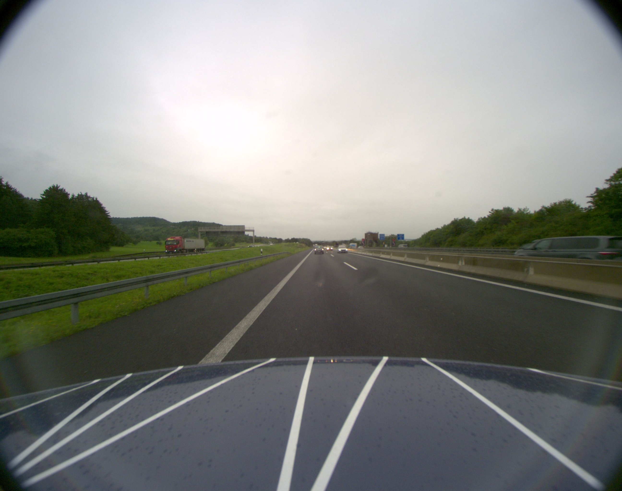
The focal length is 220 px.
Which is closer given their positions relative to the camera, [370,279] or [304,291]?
[304,291]

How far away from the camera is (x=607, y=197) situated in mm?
36329

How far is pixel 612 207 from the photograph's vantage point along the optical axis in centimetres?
3668

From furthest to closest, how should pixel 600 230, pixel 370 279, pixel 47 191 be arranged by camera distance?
1. pixel 47 191
2. pixel 600 230
3. pixel 370 279

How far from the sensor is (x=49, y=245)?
46610 mm

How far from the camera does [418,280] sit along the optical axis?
9840mm

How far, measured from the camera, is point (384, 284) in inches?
348

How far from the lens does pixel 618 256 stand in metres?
9.24

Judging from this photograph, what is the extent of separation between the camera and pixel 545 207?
5021 cm

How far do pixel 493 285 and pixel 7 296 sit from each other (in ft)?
52.2

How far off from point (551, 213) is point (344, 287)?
220ft

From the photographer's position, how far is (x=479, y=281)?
9.08 m

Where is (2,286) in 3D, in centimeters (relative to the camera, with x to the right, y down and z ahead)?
(-991, 122, 700)

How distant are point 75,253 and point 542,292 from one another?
86.9 meters

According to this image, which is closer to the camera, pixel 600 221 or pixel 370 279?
pixel 370 279

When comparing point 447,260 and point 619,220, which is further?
point 619,220

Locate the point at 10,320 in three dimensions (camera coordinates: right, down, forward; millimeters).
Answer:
(-5123, 1229, 3704)

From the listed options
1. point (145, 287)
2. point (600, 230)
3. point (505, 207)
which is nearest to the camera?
point (145, 287)

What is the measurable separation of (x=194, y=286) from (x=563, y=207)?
7555cm

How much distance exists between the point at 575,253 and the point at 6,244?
79818mm

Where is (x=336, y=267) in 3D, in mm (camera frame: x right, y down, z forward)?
(1766, 1462, 16253)

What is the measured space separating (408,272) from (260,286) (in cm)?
819

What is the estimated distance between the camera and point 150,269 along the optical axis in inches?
492
